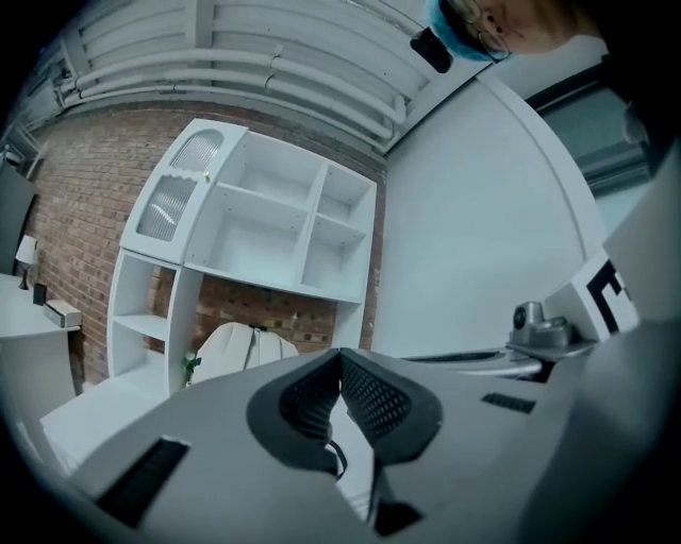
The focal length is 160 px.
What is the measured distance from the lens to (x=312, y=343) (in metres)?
0.85

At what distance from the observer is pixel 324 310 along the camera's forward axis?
903mm

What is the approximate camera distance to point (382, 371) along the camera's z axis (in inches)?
2.87

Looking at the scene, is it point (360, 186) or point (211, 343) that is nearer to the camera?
point (211, 343)

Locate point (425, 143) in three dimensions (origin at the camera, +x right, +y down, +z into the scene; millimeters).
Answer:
(608, -925, 900)

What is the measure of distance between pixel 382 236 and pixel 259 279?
93.3 cm

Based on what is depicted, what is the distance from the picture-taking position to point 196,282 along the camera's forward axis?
529 millimetres

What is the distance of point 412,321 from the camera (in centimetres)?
77.3

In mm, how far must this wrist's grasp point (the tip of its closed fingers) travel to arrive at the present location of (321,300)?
811

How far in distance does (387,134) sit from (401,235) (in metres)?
0.80

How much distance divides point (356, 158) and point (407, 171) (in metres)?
0.43

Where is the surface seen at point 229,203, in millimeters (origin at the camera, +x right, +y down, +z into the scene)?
(-486, -299, 590)

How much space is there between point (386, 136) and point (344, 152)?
14.10 inches

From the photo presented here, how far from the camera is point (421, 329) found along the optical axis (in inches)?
27.89

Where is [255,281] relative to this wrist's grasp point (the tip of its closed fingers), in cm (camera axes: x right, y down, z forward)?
(-29.2, -2.2, 39.3)

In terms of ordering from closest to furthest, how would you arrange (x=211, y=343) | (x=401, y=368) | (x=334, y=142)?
(x=401, y=368)
(x=211, y=343)
(x=334, y=142)

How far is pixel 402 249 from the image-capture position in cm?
95.3

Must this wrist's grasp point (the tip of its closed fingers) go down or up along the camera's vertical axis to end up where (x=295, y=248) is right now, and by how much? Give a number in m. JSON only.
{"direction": "up", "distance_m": 0.164}

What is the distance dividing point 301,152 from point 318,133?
69.2 centimetres

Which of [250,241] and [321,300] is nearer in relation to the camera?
[250,241]

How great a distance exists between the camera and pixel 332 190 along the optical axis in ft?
2.89

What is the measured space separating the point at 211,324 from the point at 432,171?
58.79 inches

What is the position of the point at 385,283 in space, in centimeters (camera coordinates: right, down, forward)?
(29.4, 7.6, 102.8)

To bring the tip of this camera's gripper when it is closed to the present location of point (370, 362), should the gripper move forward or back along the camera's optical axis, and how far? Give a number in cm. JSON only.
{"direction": "back", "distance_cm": 2.7}

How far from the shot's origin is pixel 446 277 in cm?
65.3

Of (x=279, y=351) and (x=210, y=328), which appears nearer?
(x=279, y=351)

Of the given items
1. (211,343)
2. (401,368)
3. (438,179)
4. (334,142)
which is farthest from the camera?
(334,142)
